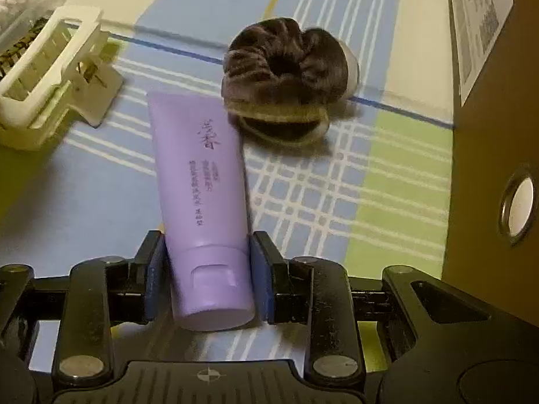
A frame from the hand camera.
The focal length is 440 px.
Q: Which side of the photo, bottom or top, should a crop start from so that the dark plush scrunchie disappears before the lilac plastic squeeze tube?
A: top
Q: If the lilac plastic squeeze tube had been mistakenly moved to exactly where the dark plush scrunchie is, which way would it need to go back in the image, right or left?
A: left
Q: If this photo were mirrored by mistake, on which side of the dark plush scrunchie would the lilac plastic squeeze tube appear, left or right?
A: right
